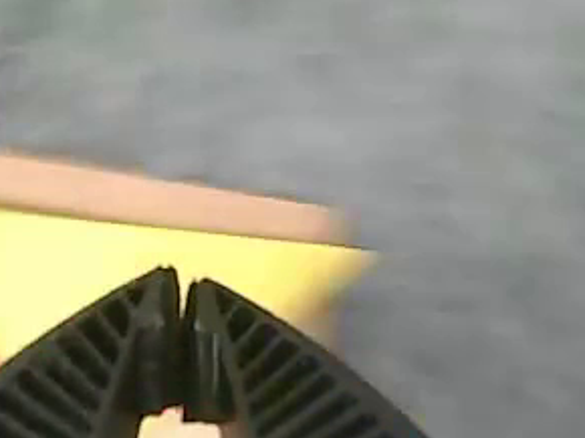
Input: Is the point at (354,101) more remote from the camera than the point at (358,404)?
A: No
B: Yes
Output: B
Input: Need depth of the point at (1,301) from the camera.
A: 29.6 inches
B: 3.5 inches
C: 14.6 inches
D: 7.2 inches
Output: D
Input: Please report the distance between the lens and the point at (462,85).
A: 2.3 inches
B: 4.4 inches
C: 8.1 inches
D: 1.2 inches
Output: C
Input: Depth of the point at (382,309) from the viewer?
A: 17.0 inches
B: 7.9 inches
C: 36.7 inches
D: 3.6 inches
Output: B
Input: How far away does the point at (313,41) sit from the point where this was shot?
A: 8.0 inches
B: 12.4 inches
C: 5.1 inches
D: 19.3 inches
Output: A
